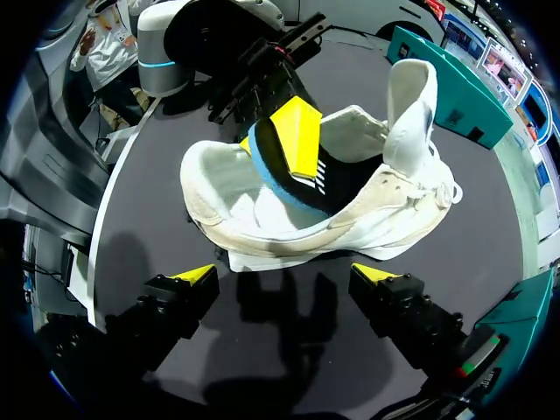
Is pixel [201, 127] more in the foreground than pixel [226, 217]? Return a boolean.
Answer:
false
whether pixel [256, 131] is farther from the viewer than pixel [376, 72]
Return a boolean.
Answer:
false
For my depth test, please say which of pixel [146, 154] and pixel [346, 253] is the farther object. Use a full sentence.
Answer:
In terms of distance to the camera, between pixel [146, 154] and pixel [346, 253] the larger belongs to pixel [146, 154].
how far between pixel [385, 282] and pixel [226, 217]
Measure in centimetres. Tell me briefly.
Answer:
The distance from pixel [385, 282] to pixel [226, 217] is 8.9 centimetres.
